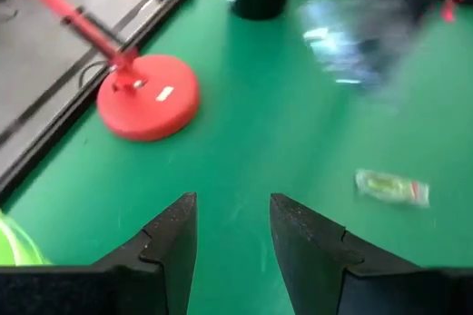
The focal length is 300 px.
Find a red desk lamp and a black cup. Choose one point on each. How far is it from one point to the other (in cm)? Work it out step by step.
Red desk lamp: at (147, 100), depth ≈ 40.6 cm
Black cup: at (258, 2), depth ≈ 49.2 cm
Difference across the image ≈ 24.8 cm
Depth difference = 49.2 - 40.6 = 8.6 cm
Total distance = √(difference across the image² + depth difference²) = √(24.8² + 8.6²) = 26.2 cm
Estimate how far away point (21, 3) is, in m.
2.172
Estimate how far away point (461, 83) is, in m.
0.410
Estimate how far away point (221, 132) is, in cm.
40.1
